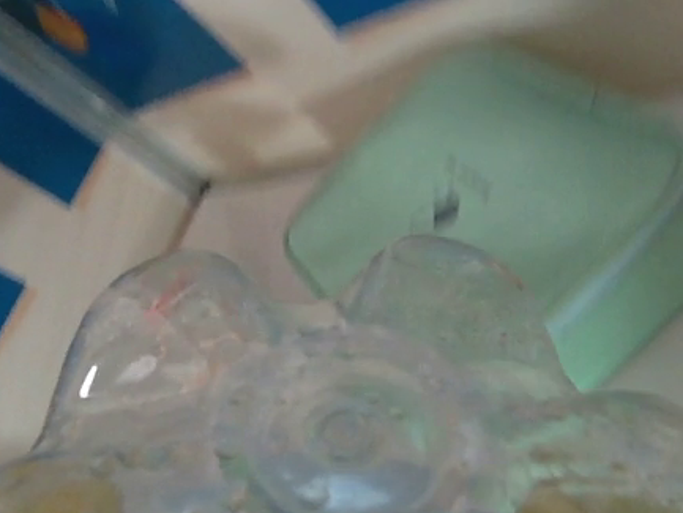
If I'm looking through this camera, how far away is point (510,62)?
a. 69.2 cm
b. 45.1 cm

b.

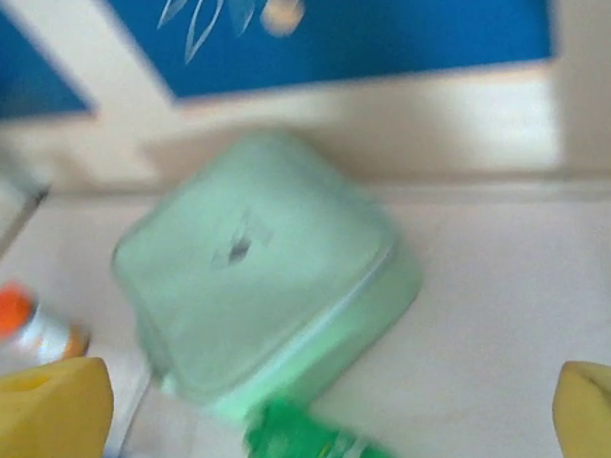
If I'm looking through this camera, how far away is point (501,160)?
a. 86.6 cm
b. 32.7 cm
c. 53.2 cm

c.

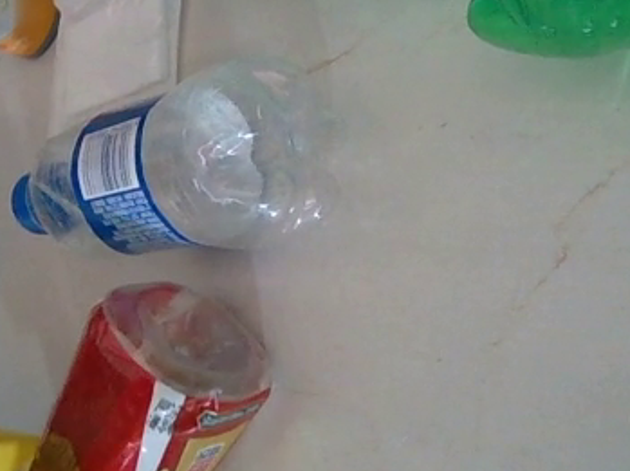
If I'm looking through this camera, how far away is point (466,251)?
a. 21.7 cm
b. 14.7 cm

a.

